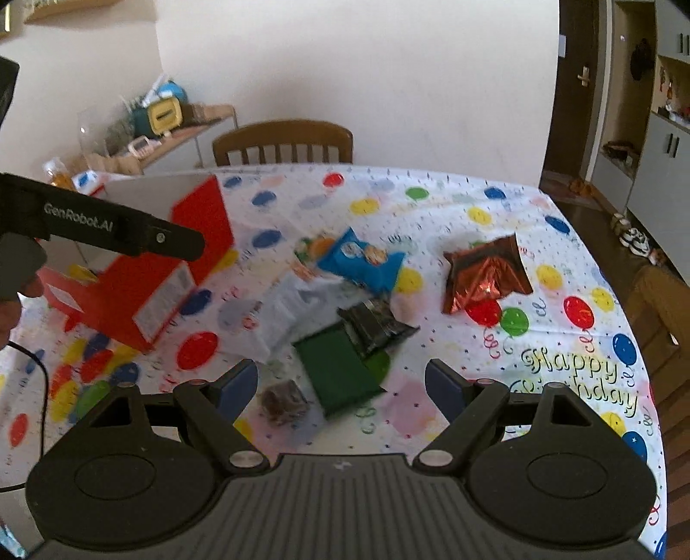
- To slide the red-brown wrapper until it touches the dark green packet at <343, 384>, which way, right or left, must the red-brown wrapper be pushed as seen in the image?
A: left B: right
- A
- If this image were a map with north pointing down, which of the dark green packet at <343, 384> or the red-brown wrapper would lie further north?
A: the red-brown wrapper B: the dark green packet
- B
- From the viewpoint of someone looking out from the camera, is the cardboard box at <128, 298> on their right or left?
A: left B: right
- A
- Turning the photo upside down by spinning it 180 degrees, on which side would the cardboard box at <128, 298> appear, left or right?
A: left B: right
- B
- Starting your eye at the dark green packet at <343, 384> in the image and moving it to the red-brown wrapper, does your gaze move left or right?
A: left B: right
- B
- Would a line sliding down from the top of the photo reach the red-brown wrapper before the dark green packet at <343, 384>?
A: no B: yes
- B
